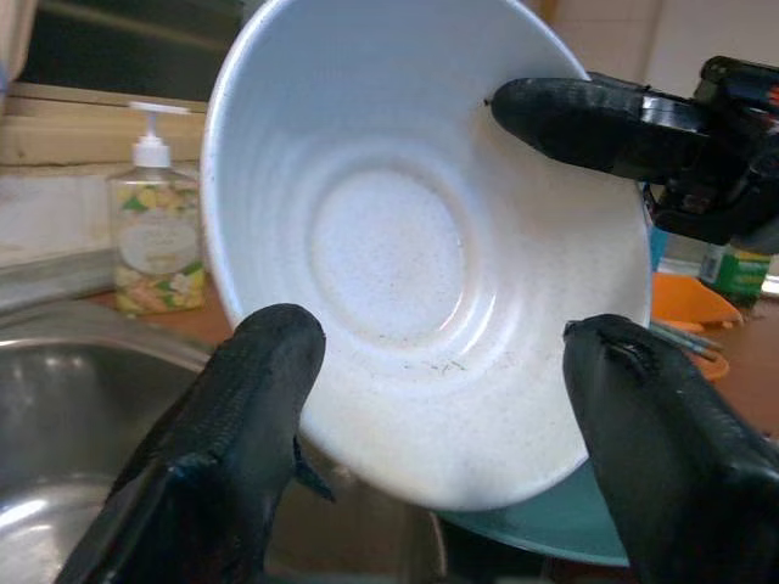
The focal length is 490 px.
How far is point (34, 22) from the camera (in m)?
0.474
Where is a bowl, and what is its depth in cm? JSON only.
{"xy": [401, 245], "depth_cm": 20.2}
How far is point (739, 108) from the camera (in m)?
0.172
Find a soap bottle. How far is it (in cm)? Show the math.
Pixel: (152, 245)
Opposite edges: (146, 103), (162, 310)
Size in pixels = √((162 - 146)² + (310 - 103)²) = 208 px
Physical size ≈ 17.9 cm
Depth = focal length × physical size / size in pixels = 490 × 17.9 / 208 = 42.2 cm
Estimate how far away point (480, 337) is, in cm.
20.8
